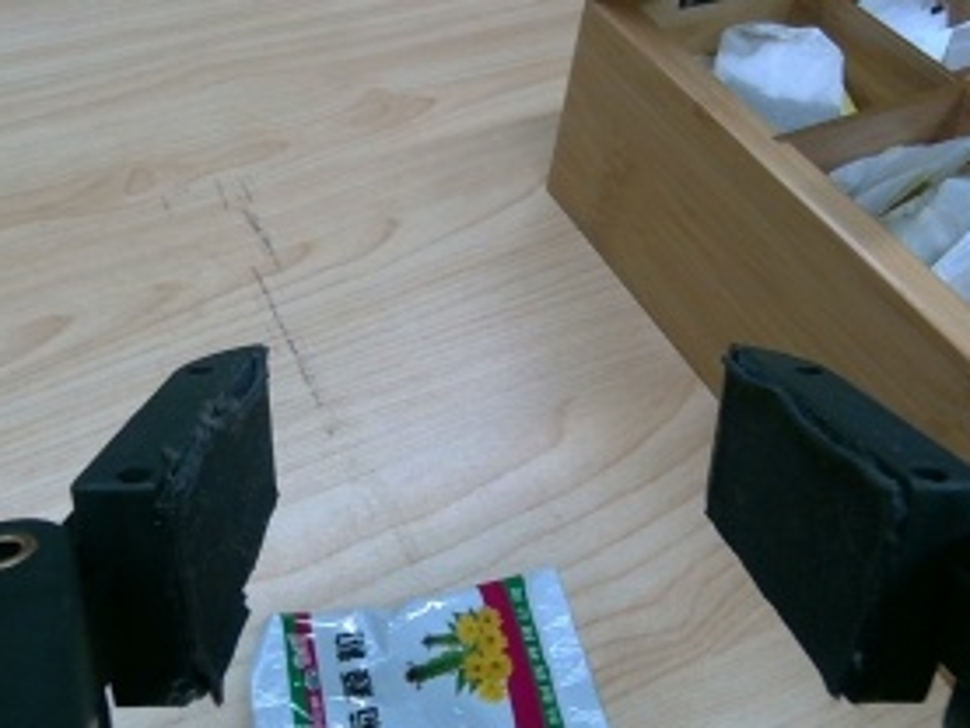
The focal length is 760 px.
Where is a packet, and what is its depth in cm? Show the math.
Location: (432, 726)
Opposite edges: (258, 724), (597, 702)
Apparent span = √((597 − 258)² + (724 − 702)²) = 340 px
Real span ≈ 8.0 cm
Distance from the camera = focal length × real span ÷ apparent span = 760 × 8.0 ÷ 340 = 17.9 cm
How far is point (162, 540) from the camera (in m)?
0.07
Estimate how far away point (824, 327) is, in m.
0.19
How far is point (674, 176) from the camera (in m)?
0.22
